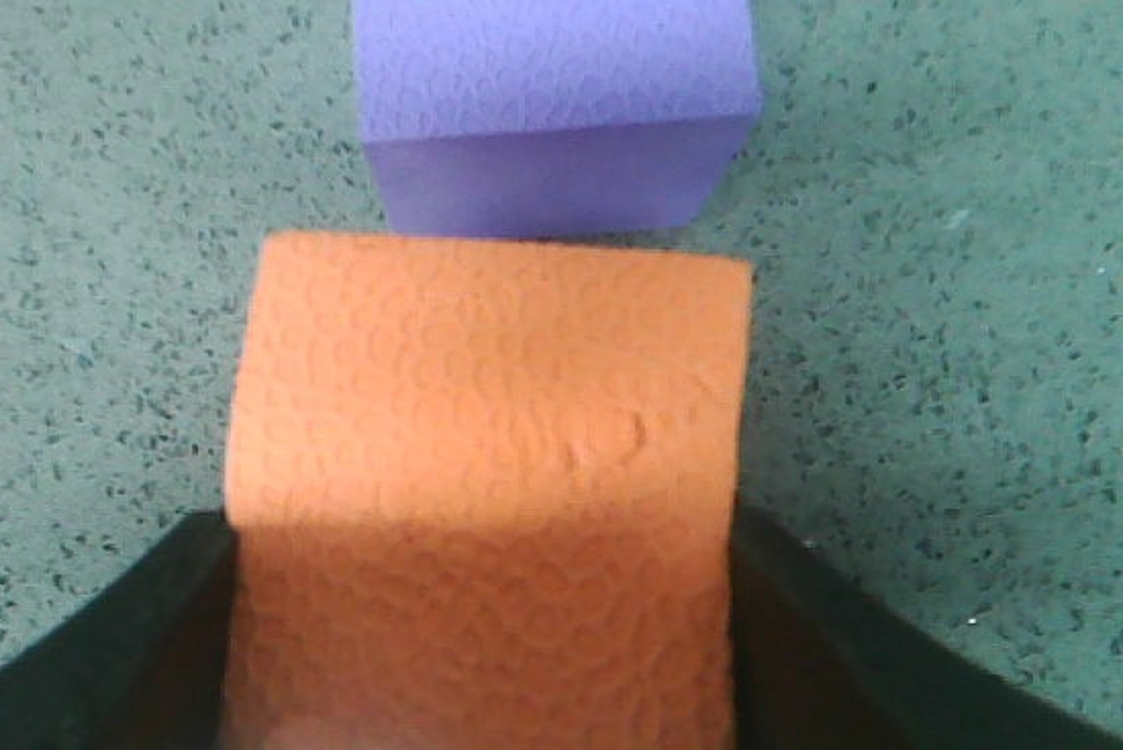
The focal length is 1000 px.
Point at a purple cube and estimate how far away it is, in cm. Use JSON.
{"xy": [542, 54], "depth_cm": 15.0}
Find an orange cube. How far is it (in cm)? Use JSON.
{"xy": [491, 516], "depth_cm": 10.6}
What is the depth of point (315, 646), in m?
0.104
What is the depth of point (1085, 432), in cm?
19.7
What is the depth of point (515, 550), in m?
0.105
